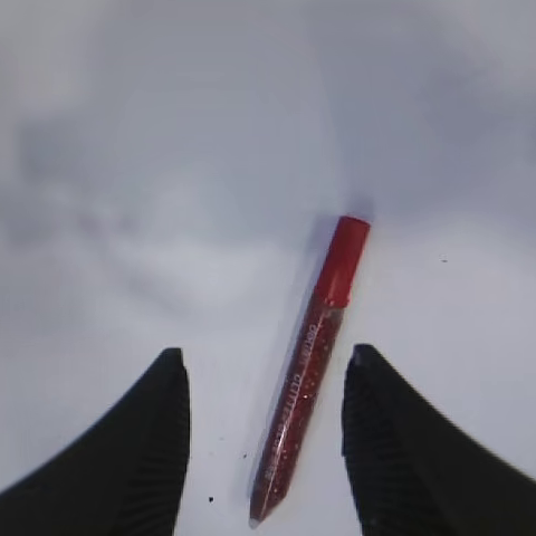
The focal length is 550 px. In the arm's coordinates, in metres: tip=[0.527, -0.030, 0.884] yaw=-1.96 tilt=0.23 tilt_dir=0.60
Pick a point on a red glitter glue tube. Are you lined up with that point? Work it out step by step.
Red glitter glue tube: pixel (328, 300)
Where the gripper would land: (304, 241)
Offset right in the picture ≈ 0.011 m
Offset up in the picture ≈ -0.018 m
Picture right, in the arm's axes = (cos(yaw), sin(yaw)) = (cos(-1.96), sin(-1.96)) = (-0.379, -0.925)
Picture up, in the arm's axes = (-sin(yaw), cos(yaw)) = (0.925, -0.379)
Move = offset right × picture right + offset up × picture up = 0.011 × (-0.379, -0.925) + (-0.018) × (0.925, -0.379) = (-0.021, -0.003) m
Target = tip + move = (0.527, -0.030) + (-0.021, -0.003) = (0.506, -0.033) m
Length of the move = √((-0.021)² + (-0.003)²) = 0.021 m
Lined up (within 0.02 m)? 0.021 ≥ 0.02, so no
